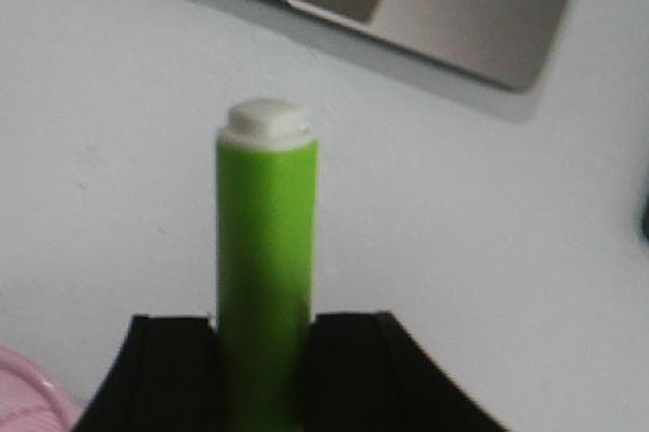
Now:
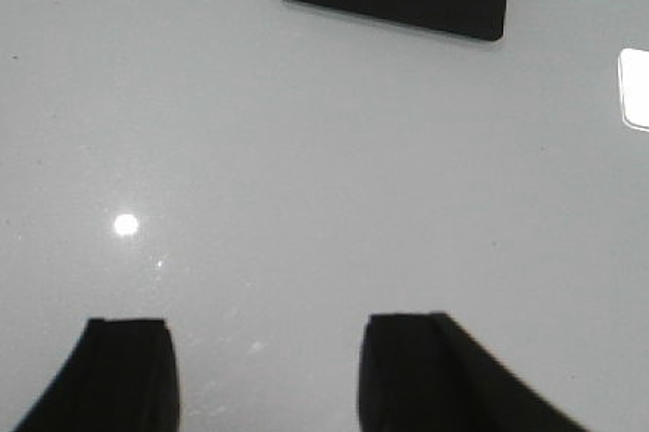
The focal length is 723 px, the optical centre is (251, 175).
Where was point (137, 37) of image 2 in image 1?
[389, 291]
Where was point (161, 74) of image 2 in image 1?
hidden
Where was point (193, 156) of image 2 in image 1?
out of view
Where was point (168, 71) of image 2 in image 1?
hidden
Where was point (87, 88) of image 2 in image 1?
hidden
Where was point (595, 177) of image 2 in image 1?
out of view
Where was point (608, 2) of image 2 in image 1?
out of view
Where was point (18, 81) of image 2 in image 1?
hidden
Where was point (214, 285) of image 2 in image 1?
out of view
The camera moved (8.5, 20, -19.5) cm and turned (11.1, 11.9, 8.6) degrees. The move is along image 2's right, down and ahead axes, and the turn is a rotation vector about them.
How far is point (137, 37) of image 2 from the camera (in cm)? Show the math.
In image 1: (389, 291)
Lens distortion: small
Without the rotation = (389, 291) rotated by (-11.1, -11.9, -8.6) degrees = (267, 425)
Disparity in y = 425 - 37 = 388 px
Pixels from centre = 425 - 175 = 250 px
Depth = (focal length * move down - pixels from centre * move ahead) / disparity = (723 * 20 - 250 * (-19.5)) / 388 = (14460 - (-4875)) / 388 = 19335 / 388 = 49.8 cm
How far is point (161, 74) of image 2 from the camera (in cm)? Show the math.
In image 1: hidden, so can't triangulate
Depth: about 47.8 cm
